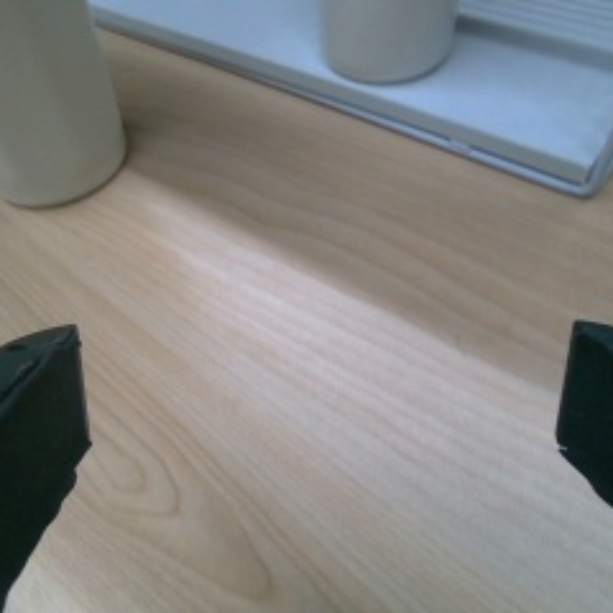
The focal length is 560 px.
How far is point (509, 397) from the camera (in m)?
0.18
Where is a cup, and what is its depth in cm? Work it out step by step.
Pixel: (386, 37)
Opposite edges: (323, 42), (450, 42)
Apparent size = 450 − 323 = 127 px
True size ≈ 5.9 cm
Depth = focal length × true size / apparent size = 560 × 5.9 / 127 = 26.0 cm
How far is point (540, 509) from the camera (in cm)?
15.9
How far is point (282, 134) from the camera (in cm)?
27.6
